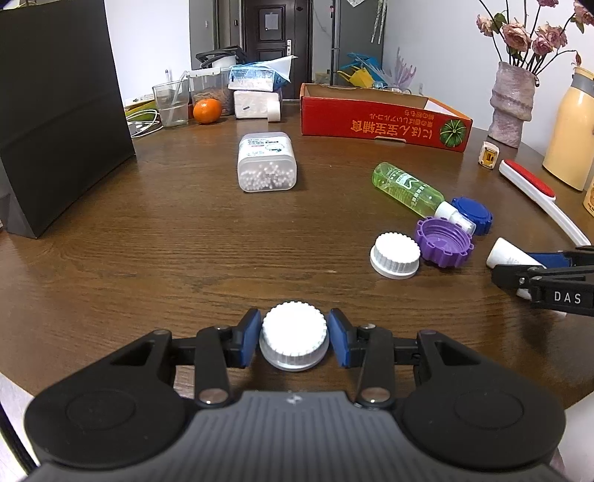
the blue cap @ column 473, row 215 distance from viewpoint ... 0.247 m
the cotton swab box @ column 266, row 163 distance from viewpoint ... 0.285 m
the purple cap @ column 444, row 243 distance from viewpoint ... 0.217 m
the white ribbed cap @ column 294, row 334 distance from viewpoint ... 0.142 m
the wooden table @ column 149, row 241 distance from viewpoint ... 0.237 m
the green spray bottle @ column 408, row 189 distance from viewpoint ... 0.266 m
